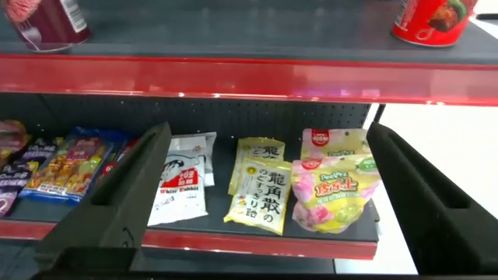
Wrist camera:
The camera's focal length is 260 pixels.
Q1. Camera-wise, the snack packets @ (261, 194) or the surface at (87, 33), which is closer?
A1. The surface at (87, 33).

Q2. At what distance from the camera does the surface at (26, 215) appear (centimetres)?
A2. Roughly 60.8 centimetres.

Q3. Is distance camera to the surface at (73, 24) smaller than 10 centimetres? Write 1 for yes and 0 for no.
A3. 0

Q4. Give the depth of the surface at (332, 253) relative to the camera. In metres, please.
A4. Roughly 0.566 metres.

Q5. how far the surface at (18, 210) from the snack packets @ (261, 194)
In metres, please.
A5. Roughly 0.580 metres.

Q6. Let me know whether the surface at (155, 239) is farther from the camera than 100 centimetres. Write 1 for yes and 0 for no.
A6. 0

